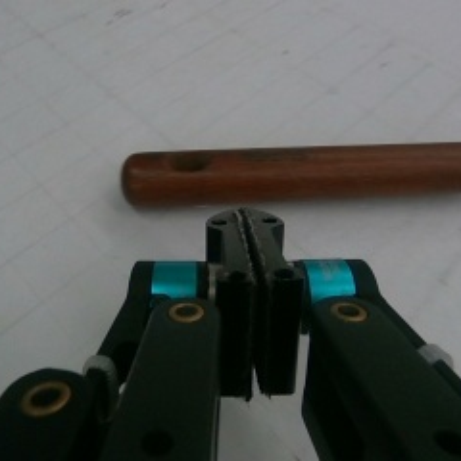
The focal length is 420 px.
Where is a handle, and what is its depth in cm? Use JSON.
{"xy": [385, 169], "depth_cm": 13.9}
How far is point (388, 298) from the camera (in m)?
0.13
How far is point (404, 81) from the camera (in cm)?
18.2
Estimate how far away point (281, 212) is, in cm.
14.5
